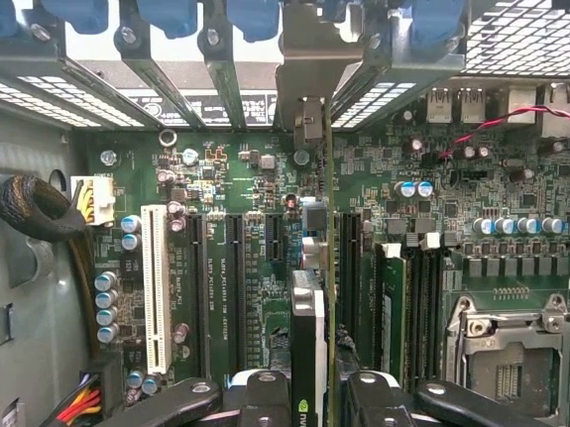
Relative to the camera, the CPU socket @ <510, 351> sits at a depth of 219 millimeters.
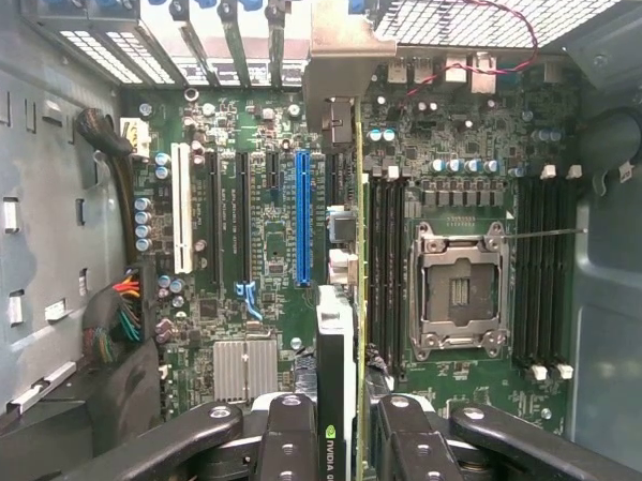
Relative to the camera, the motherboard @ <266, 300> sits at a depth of 301 millimeters.
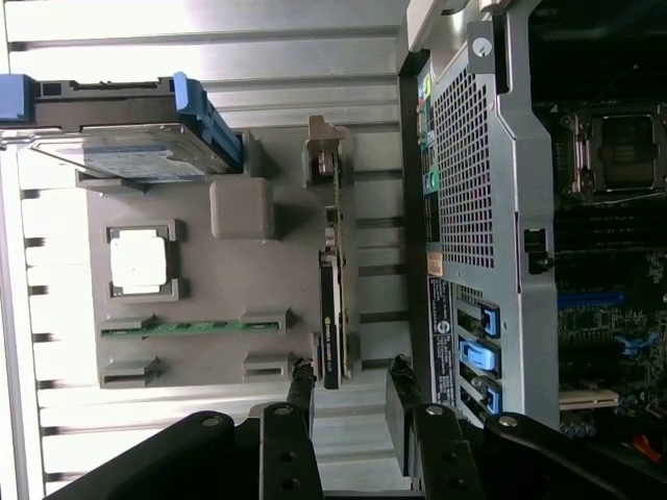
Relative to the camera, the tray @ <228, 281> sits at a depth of 337 millimeters.
